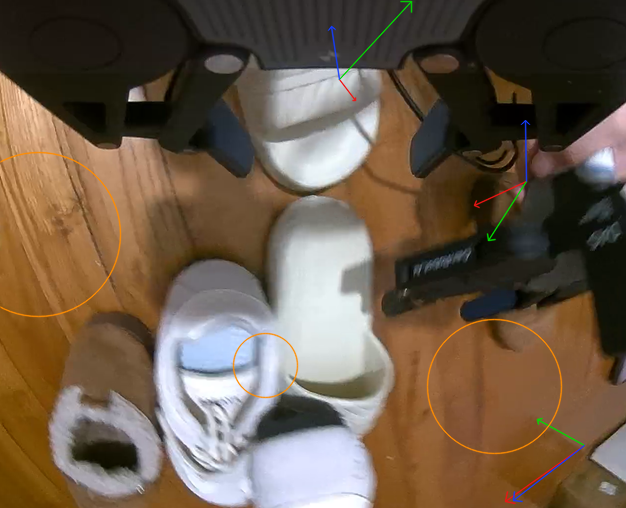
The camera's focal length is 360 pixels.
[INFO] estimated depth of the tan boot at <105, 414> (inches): 7.4
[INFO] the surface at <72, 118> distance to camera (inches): 2.6
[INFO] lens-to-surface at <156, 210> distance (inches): 10.2
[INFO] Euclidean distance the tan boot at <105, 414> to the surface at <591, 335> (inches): 30.6
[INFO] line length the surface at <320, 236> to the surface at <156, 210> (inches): 5.0
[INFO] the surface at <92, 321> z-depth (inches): 9.6
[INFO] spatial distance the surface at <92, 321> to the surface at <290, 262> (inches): 6.5
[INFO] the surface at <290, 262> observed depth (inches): 10.9
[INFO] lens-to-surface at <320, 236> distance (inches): 10.9
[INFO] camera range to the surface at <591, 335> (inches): 22.1
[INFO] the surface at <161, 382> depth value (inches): 8.9
